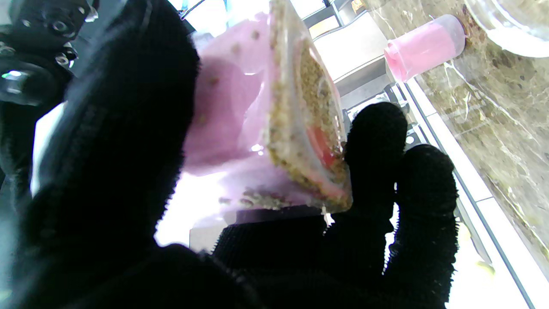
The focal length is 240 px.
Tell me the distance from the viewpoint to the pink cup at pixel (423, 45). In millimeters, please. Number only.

310

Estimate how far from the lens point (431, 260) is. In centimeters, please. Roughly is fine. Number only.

9

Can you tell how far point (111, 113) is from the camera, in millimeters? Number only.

53

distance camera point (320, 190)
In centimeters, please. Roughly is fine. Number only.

8

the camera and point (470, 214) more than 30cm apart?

Yes

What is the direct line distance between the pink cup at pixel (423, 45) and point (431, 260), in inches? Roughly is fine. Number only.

13

